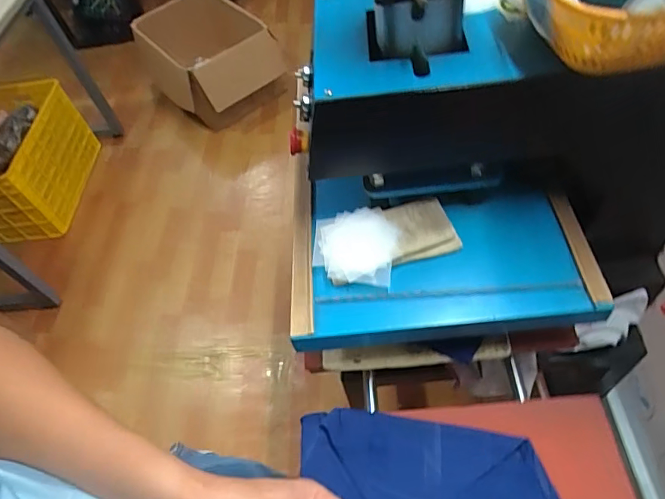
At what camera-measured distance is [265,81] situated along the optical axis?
227.6 cm

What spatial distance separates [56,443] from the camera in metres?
0.374

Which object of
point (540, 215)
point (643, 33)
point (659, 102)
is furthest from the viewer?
point (540, 215)

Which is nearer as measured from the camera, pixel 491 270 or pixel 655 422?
pixel 491 270

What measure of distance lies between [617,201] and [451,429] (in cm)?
42.4

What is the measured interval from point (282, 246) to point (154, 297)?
0.516m

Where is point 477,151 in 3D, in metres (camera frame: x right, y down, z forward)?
(0.189, -0.128, 0.596)

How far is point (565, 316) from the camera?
22.78 inches

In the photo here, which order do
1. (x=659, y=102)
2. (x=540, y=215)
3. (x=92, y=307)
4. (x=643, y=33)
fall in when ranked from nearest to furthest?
(x=643, y=33)
(x=659, y=102)
(x=540, y=215)
(x=92, y=307)

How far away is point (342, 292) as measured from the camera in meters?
0.621

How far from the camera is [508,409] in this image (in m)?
0.620

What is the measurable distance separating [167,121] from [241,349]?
134.1 cm

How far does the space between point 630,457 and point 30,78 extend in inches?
106.48

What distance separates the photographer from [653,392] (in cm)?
103.0

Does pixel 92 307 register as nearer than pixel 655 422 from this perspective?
No

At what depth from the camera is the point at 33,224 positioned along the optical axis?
6.305ft

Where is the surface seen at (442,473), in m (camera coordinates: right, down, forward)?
(0.138, 0.280, 0.577)

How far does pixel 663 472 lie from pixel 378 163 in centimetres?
98.9

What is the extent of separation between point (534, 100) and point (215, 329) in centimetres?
132.6

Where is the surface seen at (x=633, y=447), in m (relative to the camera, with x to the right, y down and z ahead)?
(0.706, 0.463, 1.056)

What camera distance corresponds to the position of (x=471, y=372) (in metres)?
0.810

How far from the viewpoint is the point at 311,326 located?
1.955 feet

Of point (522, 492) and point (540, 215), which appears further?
point (540, 215)
